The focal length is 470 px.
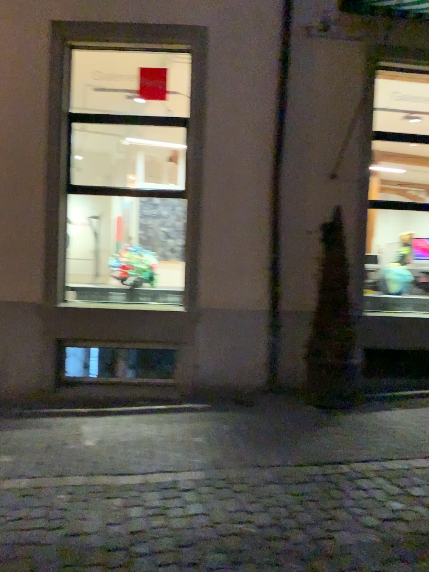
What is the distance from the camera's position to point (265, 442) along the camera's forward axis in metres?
4.19

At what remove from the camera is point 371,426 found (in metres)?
4.47

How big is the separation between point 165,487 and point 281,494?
2.67 feet

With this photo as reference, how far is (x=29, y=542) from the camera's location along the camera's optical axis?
8.71ft

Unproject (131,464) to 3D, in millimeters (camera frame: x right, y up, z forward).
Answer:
(-649, -1467, 3764)

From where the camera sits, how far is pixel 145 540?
264cm

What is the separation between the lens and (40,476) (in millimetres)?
3584

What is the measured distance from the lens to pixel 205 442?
166 inches

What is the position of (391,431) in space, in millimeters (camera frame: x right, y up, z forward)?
(1623, -1386, 4344)

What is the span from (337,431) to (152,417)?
1.85m

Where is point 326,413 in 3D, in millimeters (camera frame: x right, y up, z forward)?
(1157, -1373, 4879)

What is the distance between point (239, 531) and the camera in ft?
8.95

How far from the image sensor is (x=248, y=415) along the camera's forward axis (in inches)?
192

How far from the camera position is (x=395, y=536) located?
2.66 metres
